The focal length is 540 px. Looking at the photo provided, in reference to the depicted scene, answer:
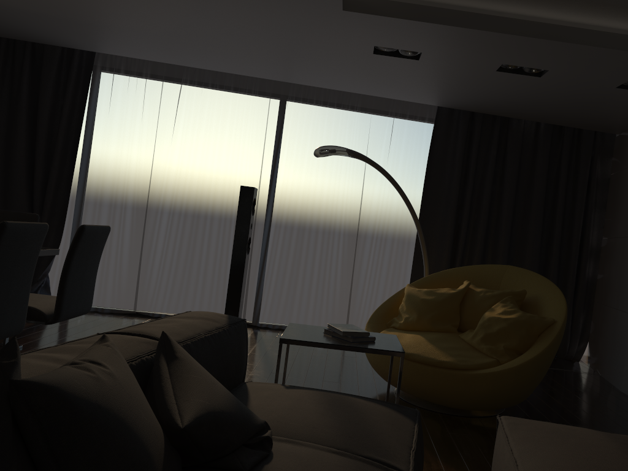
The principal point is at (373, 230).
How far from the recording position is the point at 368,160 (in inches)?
175

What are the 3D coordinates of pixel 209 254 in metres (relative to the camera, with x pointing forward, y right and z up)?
(5.59, -1.70, -0.25)

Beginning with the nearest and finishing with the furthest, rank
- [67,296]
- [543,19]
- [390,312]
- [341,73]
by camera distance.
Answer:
[67,296] → [543,19] → [390,312] → [341,73]

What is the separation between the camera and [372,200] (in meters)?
5.92

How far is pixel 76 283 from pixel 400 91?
128 inches

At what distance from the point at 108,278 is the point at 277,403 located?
4.21 metres

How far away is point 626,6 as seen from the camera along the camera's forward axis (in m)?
3.31

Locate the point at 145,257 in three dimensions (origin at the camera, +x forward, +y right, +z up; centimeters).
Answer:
(555, -234, -28)

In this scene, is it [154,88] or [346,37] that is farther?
[154,88]

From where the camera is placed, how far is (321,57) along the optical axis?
14.5ft

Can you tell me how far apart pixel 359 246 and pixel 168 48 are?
8.74 feet

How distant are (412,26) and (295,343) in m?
2.21

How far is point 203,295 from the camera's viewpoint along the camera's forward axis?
5.59m

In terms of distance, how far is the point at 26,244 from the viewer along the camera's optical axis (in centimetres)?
250

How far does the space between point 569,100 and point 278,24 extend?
258 cm

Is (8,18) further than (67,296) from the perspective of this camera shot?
Yes

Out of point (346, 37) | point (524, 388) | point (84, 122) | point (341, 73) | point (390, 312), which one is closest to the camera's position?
point (524, 388)

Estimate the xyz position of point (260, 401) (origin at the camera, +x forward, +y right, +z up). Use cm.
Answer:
(201, -42, -64)

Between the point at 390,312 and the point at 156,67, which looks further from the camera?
the point at 156,67

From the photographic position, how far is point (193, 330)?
2.00 meters

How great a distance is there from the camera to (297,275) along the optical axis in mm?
5743

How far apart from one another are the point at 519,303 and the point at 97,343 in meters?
3.17

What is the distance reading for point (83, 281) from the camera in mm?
3165
